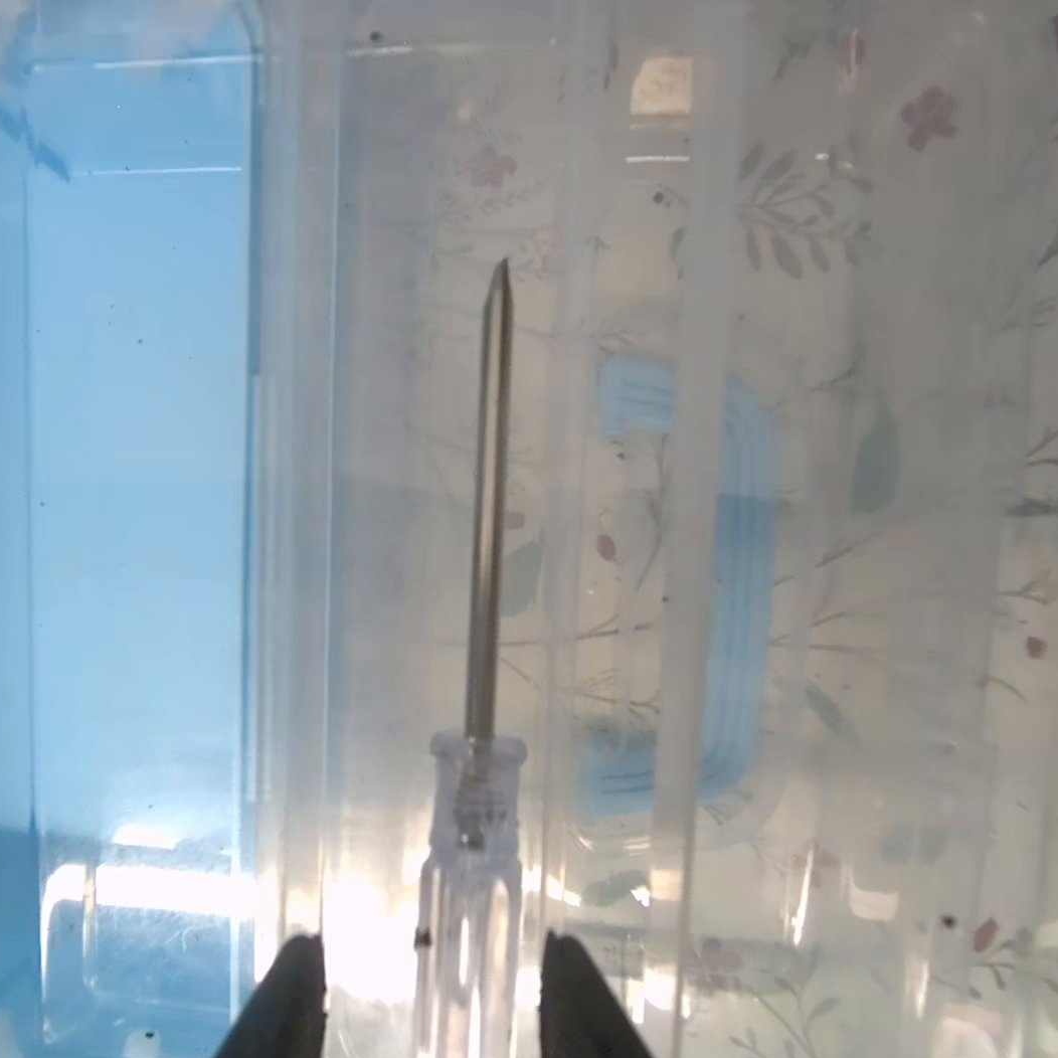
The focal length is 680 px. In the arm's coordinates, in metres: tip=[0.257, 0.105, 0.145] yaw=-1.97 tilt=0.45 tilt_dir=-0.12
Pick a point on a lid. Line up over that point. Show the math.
Lid: at (862, 524)
Spot straight below the gripper: (426, 975)
Error right in the picture ≈ 0.116 m
Error up in the picture ≈ 0.064 m
Picture right, in the arm's axes = (cos(yaw), sin(yaw)) = (cos(-1.97), sin(-1.97)) = (-0.389, -0.921)
Picture up, in the arm's axes = (-sin(yaw), cos(yaw)) = (0.921, -0.389)
Move = error right × picture right + error up × picture up = 0.116 × (-0.389, -0.921) + 0.064 × (0.921, -0.389) = (0.014, -0.132) m
Goal = tip + move = (0.257, 0.105) + (0.014, -0.132) = (0.271, -0.027) m
Distance to move = √(0.014² + (-0.132)²) = 0.133 m
Lined up before the move (within 0.02 m)? 0.133 ≥ 0.02, so no
